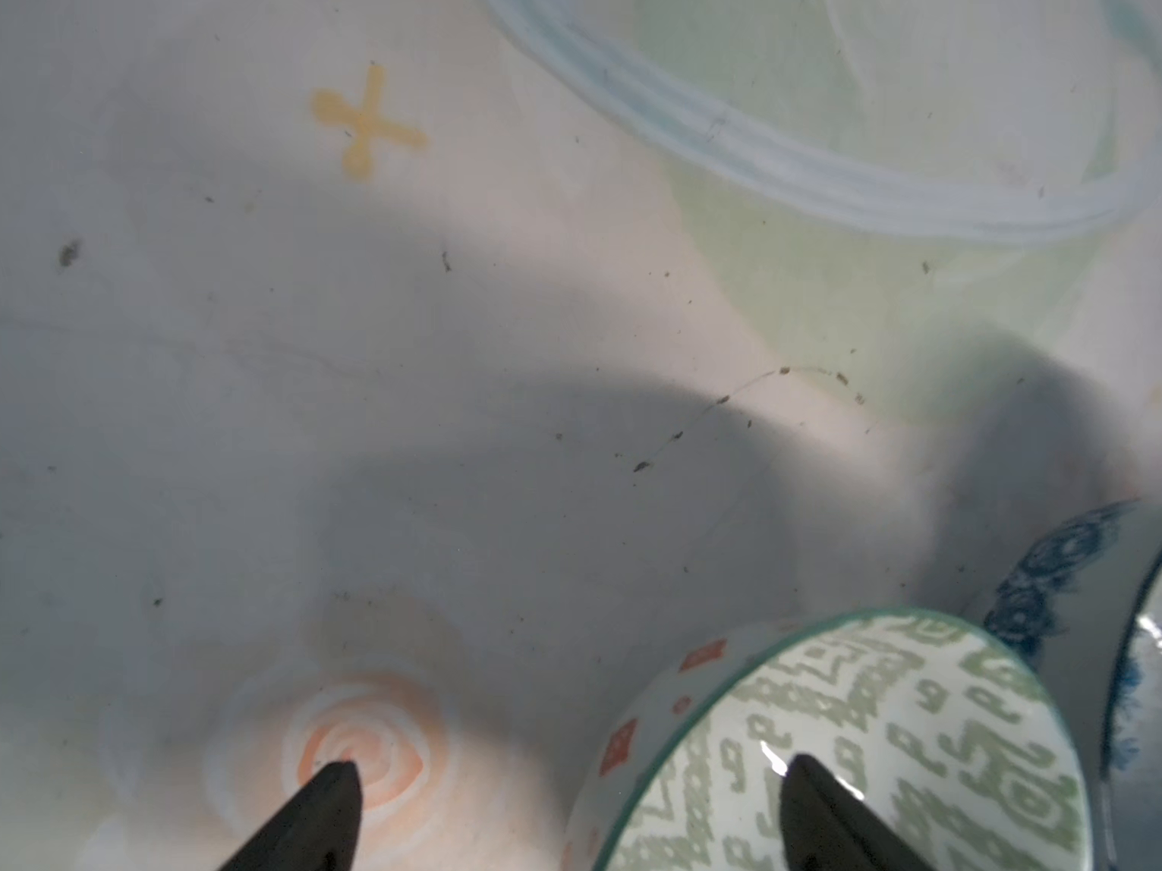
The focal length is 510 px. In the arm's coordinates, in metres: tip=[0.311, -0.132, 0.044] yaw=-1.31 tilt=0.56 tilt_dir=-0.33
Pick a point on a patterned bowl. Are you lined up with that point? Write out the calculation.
Patterned bowl: pixel (966, 797)
Spot straight below the gripper: (522, 687)
Offset right in the image ≈ 0.097 m
Offset up in the image ≈ -0.022 m
Image right, in the arm's axes = (cos(yaw), sin(yaw)) = (cos(-1.31), sin(-1.31)) = (0.258, -0.966)
Image up, in the arm's axes = (-sin(yaw), cos(yaw)) = (0.966, 0.258)
Move = offset right · image right + offset up · image up = 0.097 · (0.258, -0.966) + (-0.022) · (0.966, 0.258) = (0.004, -0.099) m
New position = tip + move = (0.311, -0.132) + (0.004, -0.099) = (0.315, -0.231) m
Distance to move = √(0.004² + (-0.099)²) = 0.099 m
Lined up (within 0.02 m)? 0.099 ≥ 0.02, so no
